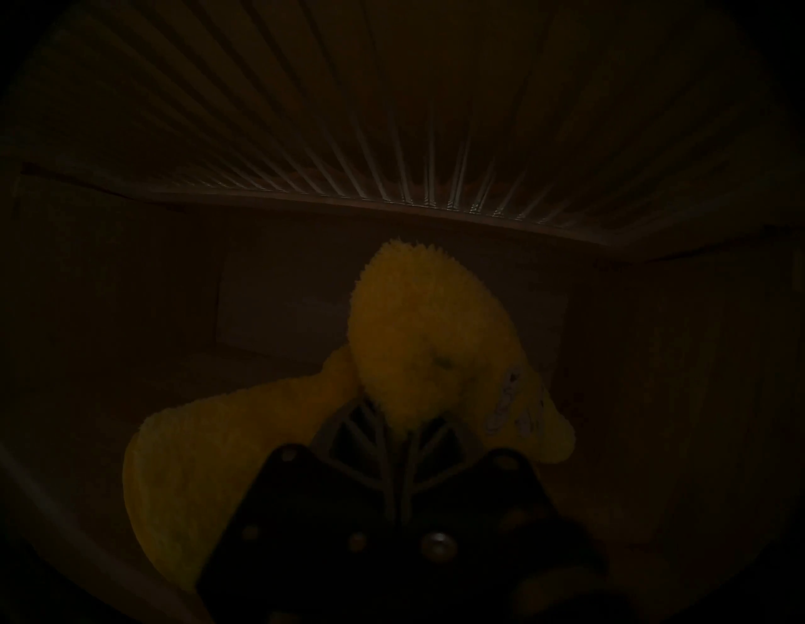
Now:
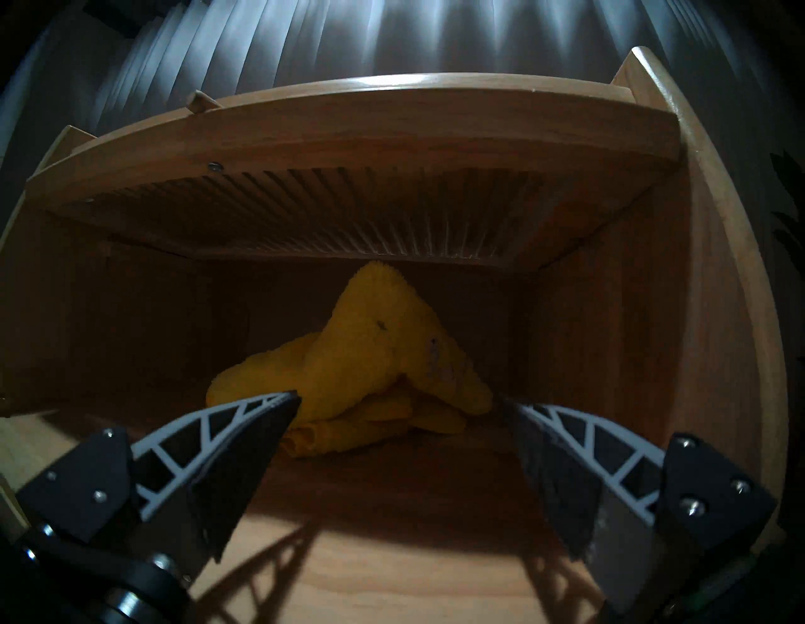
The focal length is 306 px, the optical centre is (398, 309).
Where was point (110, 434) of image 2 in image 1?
on the gripper
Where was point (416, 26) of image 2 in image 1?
out of view
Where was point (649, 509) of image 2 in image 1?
on the gripper
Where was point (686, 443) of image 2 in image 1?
on the gripper
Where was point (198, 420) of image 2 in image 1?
on the gripper
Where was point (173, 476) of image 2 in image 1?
on the gripper
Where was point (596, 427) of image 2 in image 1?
on the gripper
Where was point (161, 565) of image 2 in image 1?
on the gripper
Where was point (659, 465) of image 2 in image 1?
on the gripper
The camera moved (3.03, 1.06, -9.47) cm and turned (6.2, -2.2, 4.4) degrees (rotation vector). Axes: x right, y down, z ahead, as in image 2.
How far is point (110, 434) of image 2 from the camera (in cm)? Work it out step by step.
In image 1: it moves with the camera, so can't triangulate
Depth by eye ≈ 5.2 cm
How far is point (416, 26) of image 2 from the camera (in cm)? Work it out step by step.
In image 1: out of view, so can't triangulate
Depth by eye ≈ 100.1 cm
